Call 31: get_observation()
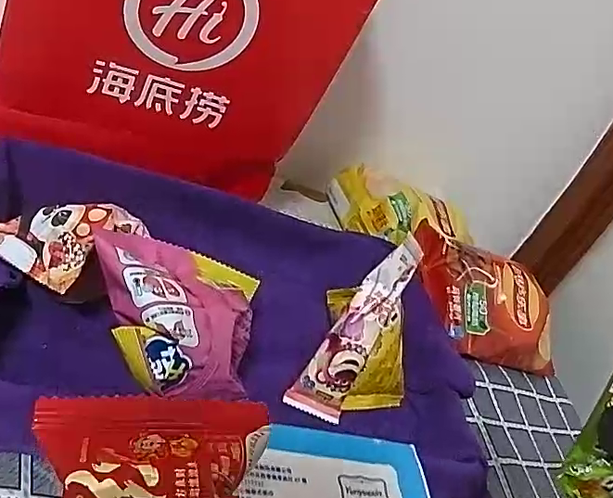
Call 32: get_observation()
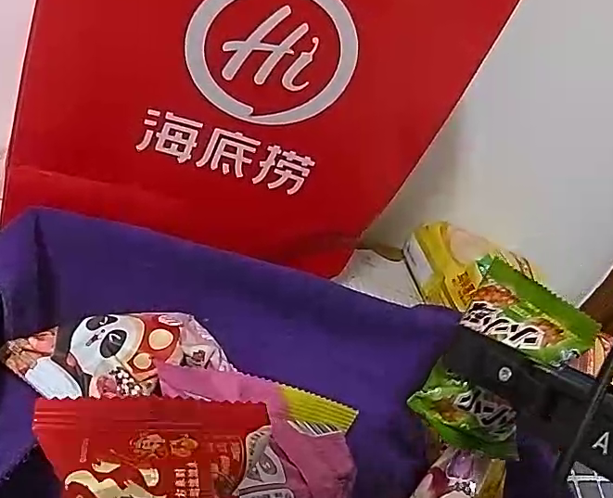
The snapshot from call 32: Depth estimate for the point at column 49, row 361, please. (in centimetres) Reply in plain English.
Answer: The point at column 49, row 361 is at a depth of 21.3 cm.
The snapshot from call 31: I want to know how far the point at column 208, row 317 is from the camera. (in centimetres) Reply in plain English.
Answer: The z-distance from the camera to the point at column 208, row 317 is 25.5 cm.
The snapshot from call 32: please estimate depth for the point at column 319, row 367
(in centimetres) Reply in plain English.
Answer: From the lens, the point at column 319, row 367 is about 33.3 cm away.
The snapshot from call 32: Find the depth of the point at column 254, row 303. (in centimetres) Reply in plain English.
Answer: The point at column 254, row 303 has a depth from the camera of 32.8 cm.
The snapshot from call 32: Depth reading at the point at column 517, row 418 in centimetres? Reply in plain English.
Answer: The camera depth at the point at column 517, row 418 is 15.8 cm.
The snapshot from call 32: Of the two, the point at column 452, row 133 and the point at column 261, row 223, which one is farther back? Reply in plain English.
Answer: Looking at the point at column 452, row 133 and the point at column 261, row 223, the one further back is the point at column 452, row 133.
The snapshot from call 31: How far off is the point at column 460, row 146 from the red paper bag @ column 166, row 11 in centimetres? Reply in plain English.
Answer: The distance from the red paper bag @ column 166, row 11 to the point at column 460, row 146 is 40.1 cm.
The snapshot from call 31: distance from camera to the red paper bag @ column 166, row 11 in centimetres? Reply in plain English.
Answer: The depth of the red paper bag @ column 166, row 11 is 33.0 cm.
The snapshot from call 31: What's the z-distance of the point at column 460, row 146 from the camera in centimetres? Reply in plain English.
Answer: Looking through the camera, the point at column 460, row 146 is about 63.6 cm away.
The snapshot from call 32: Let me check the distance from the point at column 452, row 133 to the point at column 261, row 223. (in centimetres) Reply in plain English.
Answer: Measured in 3D, the distance from the point at column 452, row 133 to the point at column 261, row 223 is 22.9 cm.
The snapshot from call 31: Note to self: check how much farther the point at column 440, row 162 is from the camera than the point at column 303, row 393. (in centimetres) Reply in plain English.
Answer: Along the depth axis, the point at column 440, row 162 lies beyond the point at column 303, row 393 by 30.8 cm.
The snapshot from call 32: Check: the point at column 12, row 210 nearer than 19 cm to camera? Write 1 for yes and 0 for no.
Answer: 0
